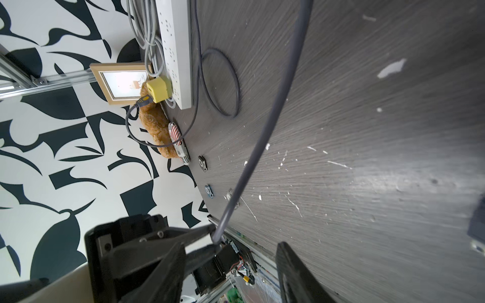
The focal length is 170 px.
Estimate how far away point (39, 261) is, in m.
0.57
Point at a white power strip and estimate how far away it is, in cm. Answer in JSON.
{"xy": [174, 9], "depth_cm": 24.4}
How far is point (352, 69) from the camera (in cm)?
11.2
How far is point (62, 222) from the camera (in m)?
0.61
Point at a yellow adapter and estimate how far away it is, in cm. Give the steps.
Pixel: (159, 86)
Edge pixels: (149, 93), (171, 83)
Span in the image = √((171 - 149)² + (93 - 83)²) = 24 px
Real span ≈ 5.0 cm
Distance from the camera = focal length · real span / span in the image = 170 · 5.0 / 24 = 35.4 cm
